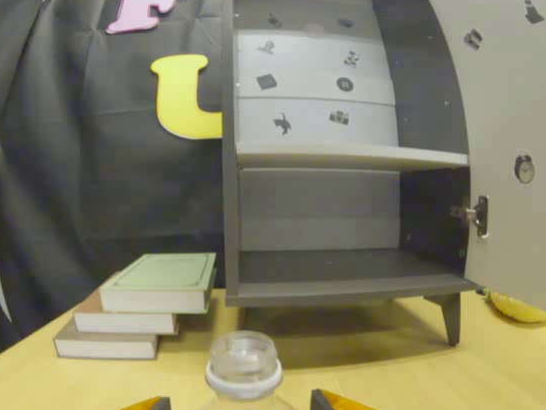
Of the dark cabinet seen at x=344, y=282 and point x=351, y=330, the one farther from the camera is point x=351, y=330.
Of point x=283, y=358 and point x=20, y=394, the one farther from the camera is point x=283, y=358.
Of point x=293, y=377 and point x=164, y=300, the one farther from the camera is point x=164, y=300.
